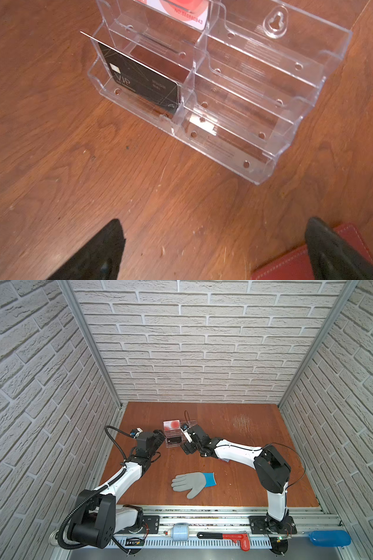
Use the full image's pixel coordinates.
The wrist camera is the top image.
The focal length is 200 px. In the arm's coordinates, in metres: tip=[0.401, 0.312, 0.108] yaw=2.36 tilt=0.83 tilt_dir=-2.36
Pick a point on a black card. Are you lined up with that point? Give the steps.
Black card: at (142, 81)
Where the gripper would land if lowered straight down: (210, 213)
Error right in the picture ≈ -0.067 m
Error up in the picture ≈ 0.115 m
Picture right, in the arm's axes = (cos(yaw), sin(yaw)) = (cos(2.36), sin(2.36)) = (-0.710, 0.704)
Picture up, in the arm's axes = (-sin(yaw), cos(yaw)) = (-0.704, -0.710)
Move = error right × picture right + error up × picture up = -0.067 × (-0.710, 0.704) + 0.115 × (-0.704, -0.710) = (-0.033, -0.129) m
Target = tip + move = (0.401, 0.312) + (-0.033, -0.129) = (0.368, 0.183) m
Length of the move = √((-0.033)² + (-0.129)²) = 0.133 m
Lined up (within 0.02 m)? 0.133 ≥ 0.02, so no
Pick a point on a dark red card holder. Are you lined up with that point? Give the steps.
Dark red card holder: at (288, 273)
Where the gripper would land if lowered straight down: (210, 213)
Error right in the picture ≈ 0.066 m
Error up in the picture ≈ -0.043 m
Picture right, in the arm's axes = (cos(yaw), sin(yaw)) = (cos(2.36), sin(2.36)) = (-0.710, 0.704)
Picture up, in the arm's axes = (-sin(yaw), cos(yaw)) = (-0.704, -0.710)
Move = error right × picture right + error up × picture up = 0.066 × (-0.710, 0.704) + (-0.043) × (-0.704, -0.710) = (-0.017, 0.077) m
Target = tip + move = (0.401, 0.312) + (-0.017, 0.077) = (0.384, 0.389) m
Length of the move = √((-0.017)² + 0.077²) = 0.079 m
Lined up (within 0.02 m)? 0.079 ≥ 0.02, so no
